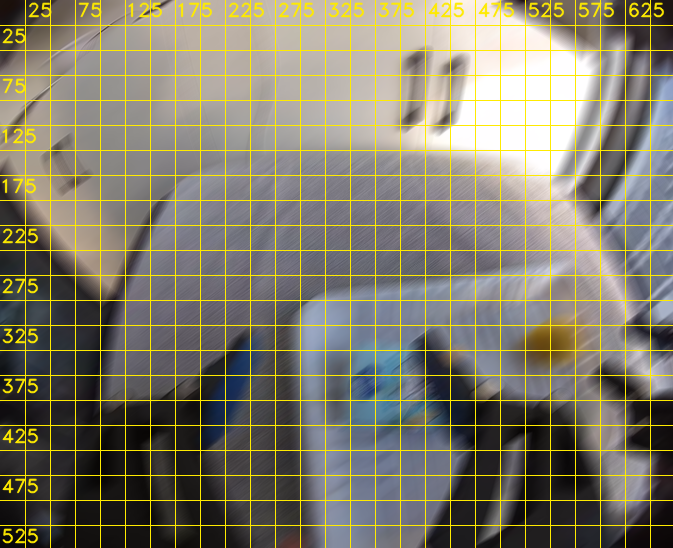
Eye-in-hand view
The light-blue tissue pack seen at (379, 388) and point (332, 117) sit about 37.1 cm from each other.
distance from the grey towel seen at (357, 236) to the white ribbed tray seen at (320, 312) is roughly 10.2 cm
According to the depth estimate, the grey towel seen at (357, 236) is 24.7 cm from the camera.
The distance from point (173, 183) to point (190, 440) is 51.0 cm.
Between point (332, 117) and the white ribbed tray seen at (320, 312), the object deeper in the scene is point (332, 117).
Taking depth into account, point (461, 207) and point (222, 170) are 32.1 cm apart.
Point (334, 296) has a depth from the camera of 17.5 cm.
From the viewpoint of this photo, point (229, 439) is 14.3 cm away.
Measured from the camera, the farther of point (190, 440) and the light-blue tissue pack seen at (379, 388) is the light-blue tissue pack seen at (379, 388).
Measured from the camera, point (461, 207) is 27.2 cm away.
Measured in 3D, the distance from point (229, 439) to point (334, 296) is 12.9 cm.
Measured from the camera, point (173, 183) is 42.0 cm away.
